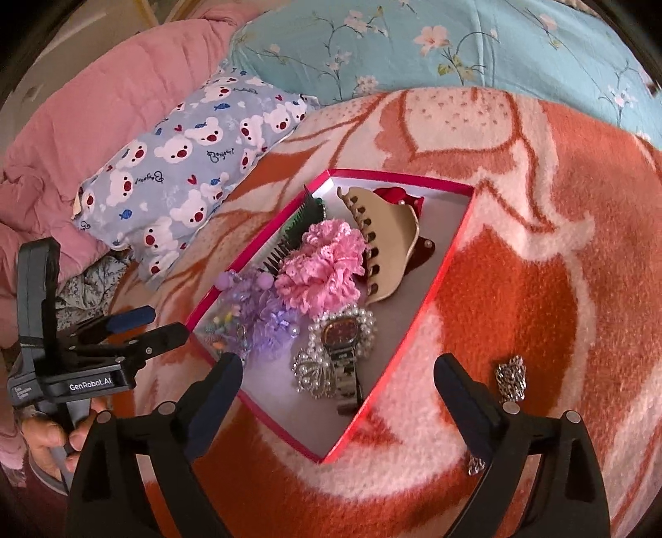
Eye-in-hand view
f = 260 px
**Give me the range from the camera to pixel (518, 161).**
Approx. 0.254m.

**how far away is pixel (392, 461) from the camera in this shot**
Approx. 0.140m.

**How far back from the lens is pixel (261, 190)?**
Approx. 0.430m.

**Tell me if pixel (513, 104) is beyond 0.5m from the camera. (Y/N)**
N.

**So how far away from us is pixel (479, 164) in this picture?**
Approx. 0.273m.

**how far away is pixel (167, 267) from the camera in this shot**
Approx. 0.401m.

**How far is pixel (131, 314) from me, looking through this camera?**
Approx. 0.194m.

